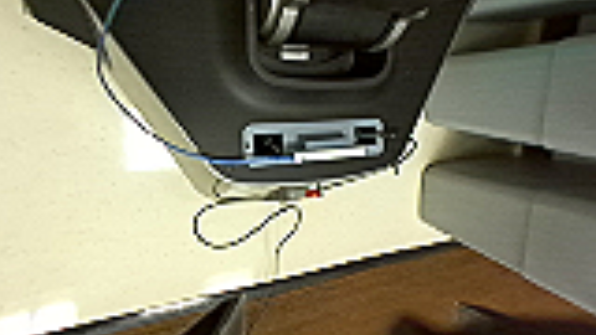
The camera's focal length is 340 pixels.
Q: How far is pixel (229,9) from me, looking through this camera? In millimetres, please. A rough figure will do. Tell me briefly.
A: 397 mm, roughly.
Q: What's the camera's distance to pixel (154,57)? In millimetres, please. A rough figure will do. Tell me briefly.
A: About 380 mm.
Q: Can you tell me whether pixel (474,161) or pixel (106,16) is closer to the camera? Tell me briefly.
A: Pretty sure it's pixel (106,16).
